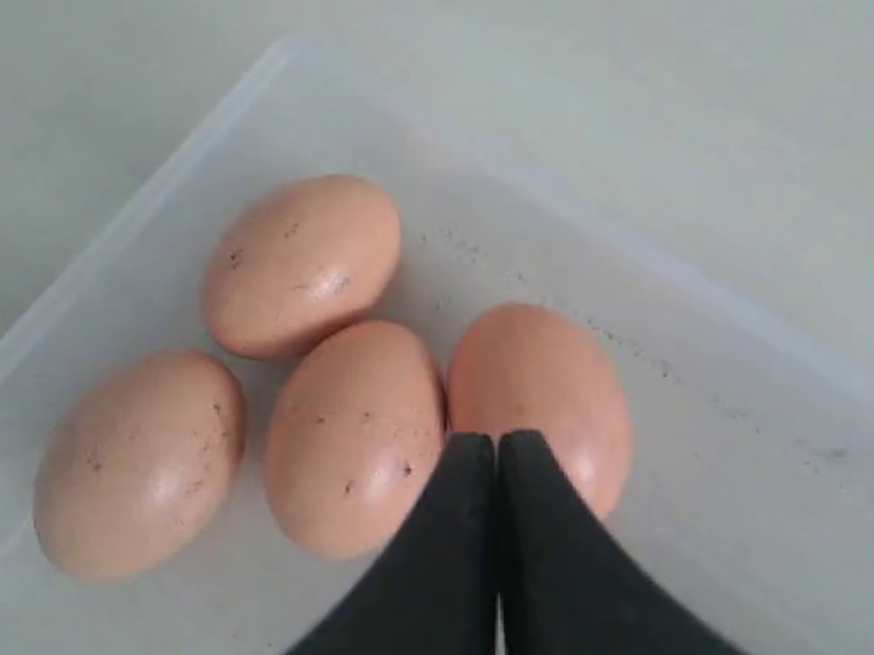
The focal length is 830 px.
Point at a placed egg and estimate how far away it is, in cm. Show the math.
Pixel: (140, 463)
Opposite edges: (77, 402), (202, 527)
Apparent span = √((202 − 77)² + (527 − 402)²) = 177 px
Physical span ≈ 4.1 cm
Depth = focal length × physical span ÷ apparent span = 830 × 4.1 ÷ 177 = 19.2 cm
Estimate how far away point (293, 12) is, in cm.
27.7
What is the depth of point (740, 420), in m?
0.229
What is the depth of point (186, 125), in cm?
26.4
